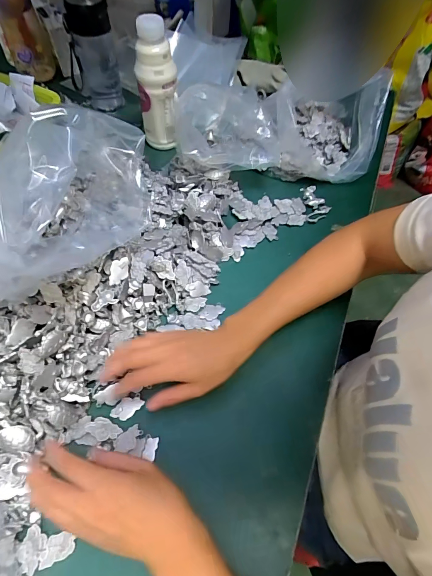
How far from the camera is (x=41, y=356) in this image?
0.36m

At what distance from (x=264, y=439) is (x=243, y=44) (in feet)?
2.55

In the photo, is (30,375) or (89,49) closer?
(30,375)

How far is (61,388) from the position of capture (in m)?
0.36

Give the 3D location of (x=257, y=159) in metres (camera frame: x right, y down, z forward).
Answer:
(0.067, -0.206, 0.531)

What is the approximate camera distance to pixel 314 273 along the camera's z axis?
389 mm

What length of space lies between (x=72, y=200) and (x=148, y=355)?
22.5 cm

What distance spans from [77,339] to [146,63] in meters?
0.43

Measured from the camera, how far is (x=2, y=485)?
31.9 cm

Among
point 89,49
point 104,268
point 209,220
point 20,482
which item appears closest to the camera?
point 20,482

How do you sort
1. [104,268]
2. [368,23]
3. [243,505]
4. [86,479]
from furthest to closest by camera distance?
[368,23]
[104,268]
[243,505]
[86,479]

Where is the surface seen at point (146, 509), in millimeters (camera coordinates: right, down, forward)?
(-55, 177, 265)

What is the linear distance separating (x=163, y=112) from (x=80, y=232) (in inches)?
11.92

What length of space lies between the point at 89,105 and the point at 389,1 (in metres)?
1.19

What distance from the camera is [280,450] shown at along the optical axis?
375mm

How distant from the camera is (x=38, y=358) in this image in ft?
1.17

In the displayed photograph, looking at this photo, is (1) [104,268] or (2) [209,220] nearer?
(1) [104,268]

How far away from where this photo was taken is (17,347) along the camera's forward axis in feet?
1.16

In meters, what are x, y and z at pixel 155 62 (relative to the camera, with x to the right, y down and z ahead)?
(-0.094, -0.350, 0.516)

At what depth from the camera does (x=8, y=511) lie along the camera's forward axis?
0.31m

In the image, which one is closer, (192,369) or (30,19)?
(192,369)

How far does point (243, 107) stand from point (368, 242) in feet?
0.92

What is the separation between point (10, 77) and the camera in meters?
0.60
